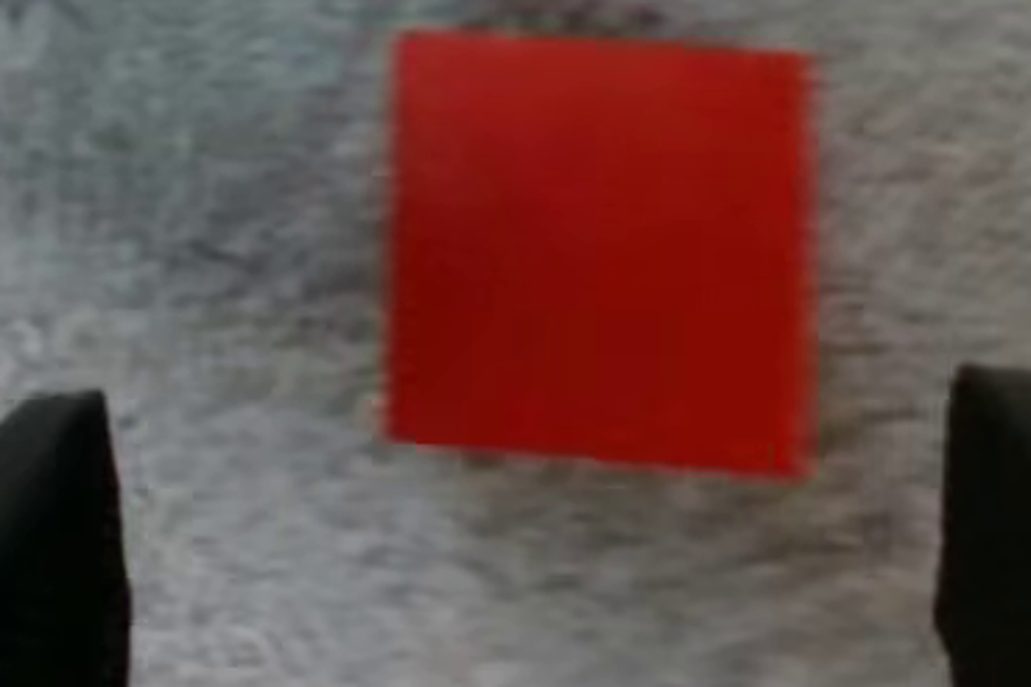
Q: For a two-finger grasp, how wide is the red cube near (599, 210) in millimetres? Roughly is fine.
A: 39 mm
Q: How far off is the red cube near (599, 210) from whoever took this picture in millimetres? Roughly is fine.
A: 162 mm
